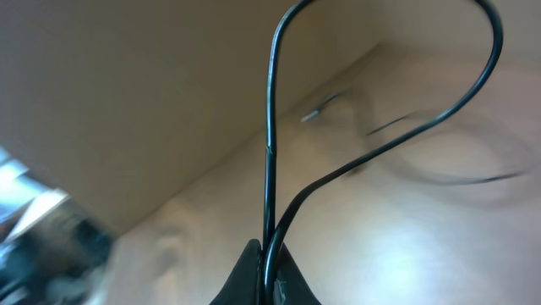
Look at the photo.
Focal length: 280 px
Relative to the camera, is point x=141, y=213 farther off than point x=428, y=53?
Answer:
Yes.
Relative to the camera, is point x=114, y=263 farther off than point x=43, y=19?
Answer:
Yes.
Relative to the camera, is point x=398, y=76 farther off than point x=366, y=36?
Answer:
No.
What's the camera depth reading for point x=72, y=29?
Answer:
Close to 450 mm.
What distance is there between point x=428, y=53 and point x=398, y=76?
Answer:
They're about 68 mm apart.
